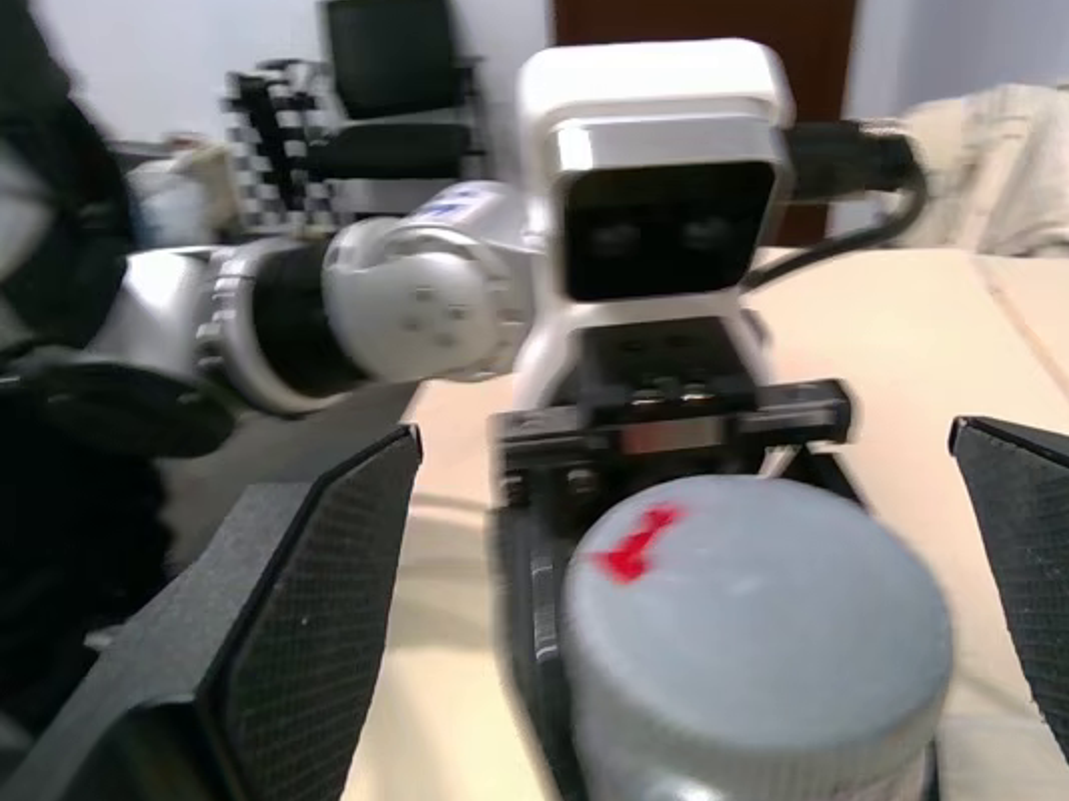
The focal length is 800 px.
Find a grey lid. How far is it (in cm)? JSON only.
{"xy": [763, 643], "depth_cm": 9.1}
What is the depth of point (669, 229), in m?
0.154
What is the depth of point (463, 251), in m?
0.239
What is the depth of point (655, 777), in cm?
8.7
